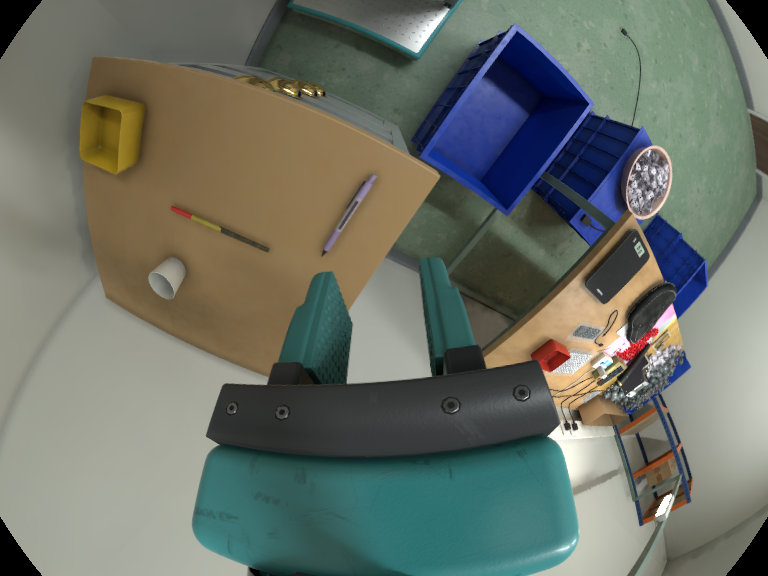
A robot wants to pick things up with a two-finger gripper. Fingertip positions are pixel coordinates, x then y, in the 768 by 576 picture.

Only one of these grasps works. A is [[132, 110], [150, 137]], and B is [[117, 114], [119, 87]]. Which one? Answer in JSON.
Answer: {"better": "B", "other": "finger_hits_object"}

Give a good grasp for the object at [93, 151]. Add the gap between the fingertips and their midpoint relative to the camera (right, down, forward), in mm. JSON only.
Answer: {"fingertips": [[114, 115], [119, 85]], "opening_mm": 48, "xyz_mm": [-384, -269, 176]}

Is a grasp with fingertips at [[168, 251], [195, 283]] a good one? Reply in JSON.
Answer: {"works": false, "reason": "slips"}

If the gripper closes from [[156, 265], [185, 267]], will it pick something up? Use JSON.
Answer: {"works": true}

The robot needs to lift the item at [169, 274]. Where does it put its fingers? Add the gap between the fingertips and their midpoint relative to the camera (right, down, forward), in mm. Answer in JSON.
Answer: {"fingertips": [[158, 256], [189, 281]], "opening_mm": 76, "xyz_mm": [-368, -33, 370]}

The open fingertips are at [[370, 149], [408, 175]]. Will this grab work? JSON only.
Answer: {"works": false, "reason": "misses"}

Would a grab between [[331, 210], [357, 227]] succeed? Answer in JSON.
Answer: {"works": true}

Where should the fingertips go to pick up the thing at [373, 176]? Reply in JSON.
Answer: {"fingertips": [[335, 204], [358, 221]]}

